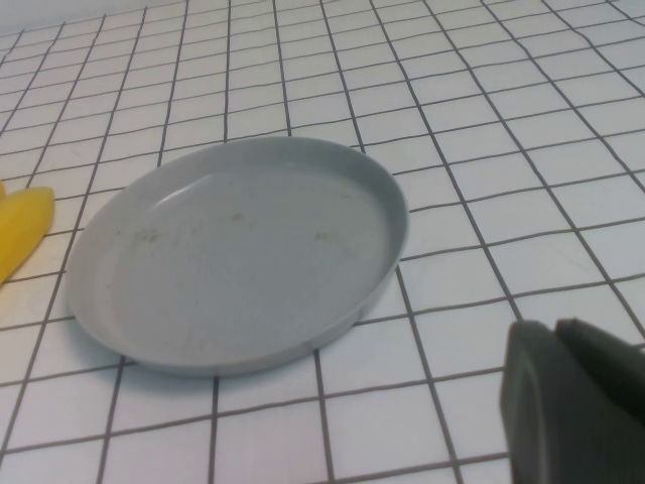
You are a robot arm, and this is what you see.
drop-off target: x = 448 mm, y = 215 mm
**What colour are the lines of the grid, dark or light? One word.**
Dark

**the grey plate located at (237, 253) or the spot at pixel (197, 35) nearer to camera**
Between the grey plate located at (237, 253) and the spot at pixel (197, 35), the one more in the foreground is the grey plate located at (237, 253).

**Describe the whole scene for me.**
An empty, round grey plate with a few faint smudges rests on a white surface with dark grid lines. Part of a smooth yellow object shows at the left edge. A dark piece, likely the gripper, pokes in at the lower right corner.

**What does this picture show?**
A round grey plate sits on a white surface marked with a dark grid, with something yellow at the left edge and a dark gripper part at the lower right.

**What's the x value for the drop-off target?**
448 mm

**which is nearer, the spot at pixel (150, 175) or the spot at pixel (149, 355)**
Of the spot at pixel (150, 175) and the spot at pixel (149, 355), the shallower in depth is the spot at pixel (149, 355).

**What distance is the spot at pixel (39, 175) from the camera at? Roughly is fine.**
Seen from the camera, the spot at pixel (39, 175) lies at a depth of 46 centimeters.

